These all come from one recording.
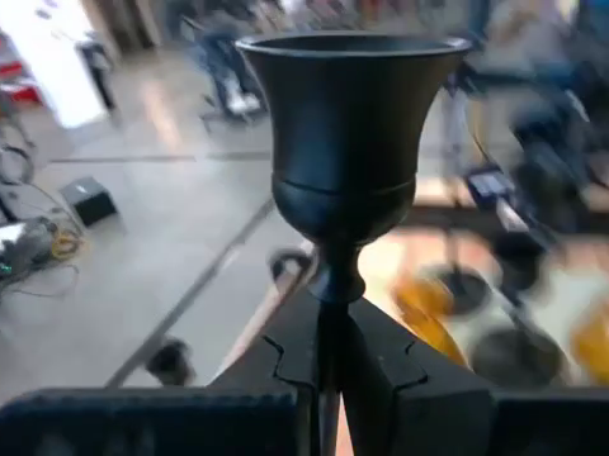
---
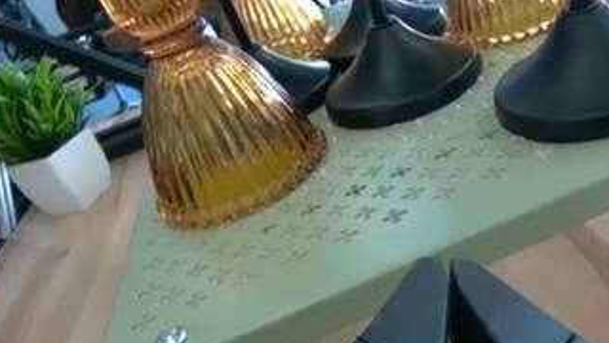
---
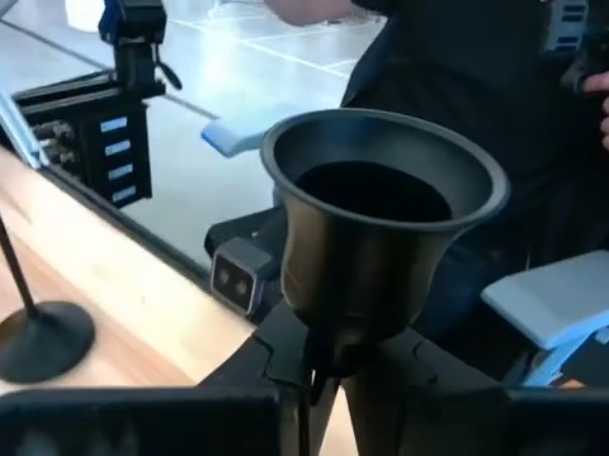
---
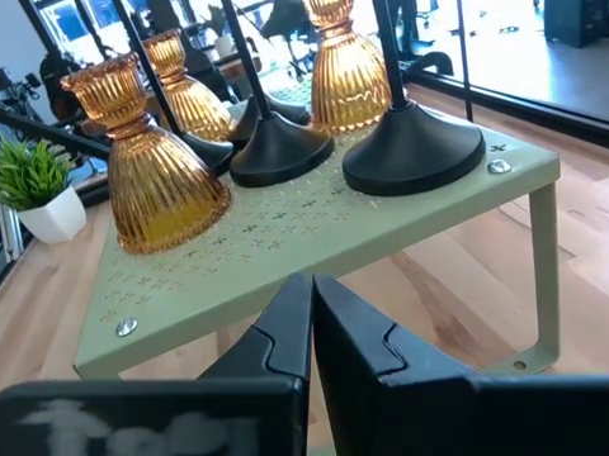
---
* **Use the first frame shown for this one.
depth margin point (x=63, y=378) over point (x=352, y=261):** 175cm
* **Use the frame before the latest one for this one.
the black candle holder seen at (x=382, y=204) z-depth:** 9cm
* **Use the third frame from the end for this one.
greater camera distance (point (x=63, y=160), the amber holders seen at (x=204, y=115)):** Point (x=63, y=160)
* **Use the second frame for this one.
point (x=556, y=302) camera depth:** 31cm
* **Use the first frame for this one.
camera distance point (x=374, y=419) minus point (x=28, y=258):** -276cm
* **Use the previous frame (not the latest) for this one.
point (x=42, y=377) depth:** 26cm
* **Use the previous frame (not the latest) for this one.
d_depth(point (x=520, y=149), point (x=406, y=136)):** 43cm
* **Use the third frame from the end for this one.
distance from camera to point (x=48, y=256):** 62cm
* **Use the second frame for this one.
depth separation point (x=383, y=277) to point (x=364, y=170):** 5cm
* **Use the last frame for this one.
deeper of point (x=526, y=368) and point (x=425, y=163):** Point (x=526, y=368)
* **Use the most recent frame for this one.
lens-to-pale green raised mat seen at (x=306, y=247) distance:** 18cm
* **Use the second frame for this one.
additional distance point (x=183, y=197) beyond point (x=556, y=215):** 6cm
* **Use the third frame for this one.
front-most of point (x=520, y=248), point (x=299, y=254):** Point (x=299, y=254)
